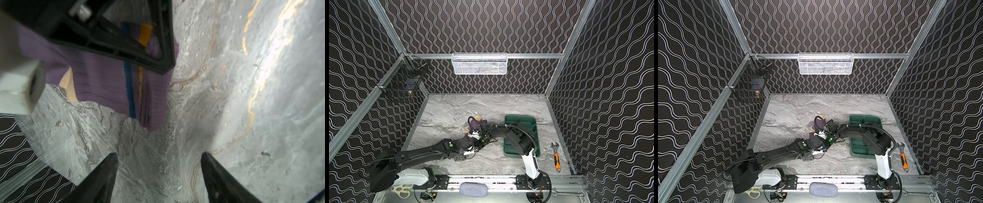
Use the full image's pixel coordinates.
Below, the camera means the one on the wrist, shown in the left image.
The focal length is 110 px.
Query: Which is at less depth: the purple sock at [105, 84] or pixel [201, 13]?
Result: pixel [201, 13]
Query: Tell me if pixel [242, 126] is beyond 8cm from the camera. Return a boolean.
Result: true
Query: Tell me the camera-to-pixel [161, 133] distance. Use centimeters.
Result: roughly 15.0cm
